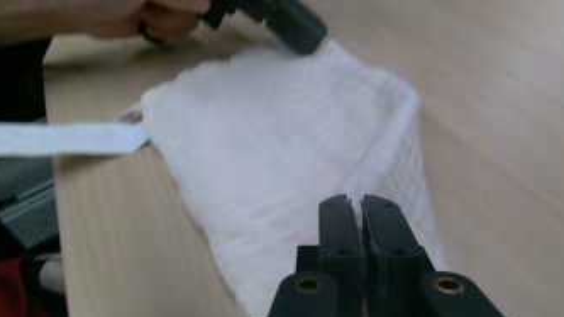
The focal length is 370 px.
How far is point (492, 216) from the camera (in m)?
0.183
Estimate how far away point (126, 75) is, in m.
0.324
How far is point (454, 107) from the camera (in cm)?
23.5
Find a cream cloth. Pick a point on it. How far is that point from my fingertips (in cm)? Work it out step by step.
Where the fingertips would meet: pixel (352, 224), depth ≈ 11.2 cm
Cream cloth: pixel (282, 131), depth ≈ 24.0 cm
Forward = object depth - fingertip depth = 24.0 - 11.2 = 12.8 cm
Right of the fingertips ≈ -3.5 cm
Down from the fingertips ≈ -5.3 cm
Total distance = √(forward² + right² + down²) = √(12.8² + (-3.5)² + (-5.3)²) = 14.3 cm
